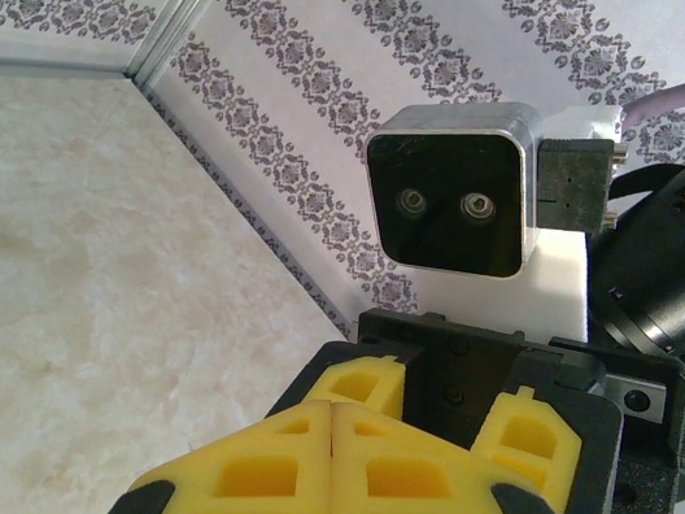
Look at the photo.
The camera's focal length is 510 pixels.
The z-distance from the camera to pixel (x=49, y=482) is 36.9 centimetres.
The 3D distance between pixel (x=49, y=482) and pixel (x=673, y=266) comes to 41.3 centimetres.
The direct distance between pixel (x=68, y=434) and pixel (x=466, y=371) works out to 37.0 centimetres.
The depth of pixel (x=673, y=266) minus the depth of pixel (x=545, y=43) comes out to -43.8 centimetres.
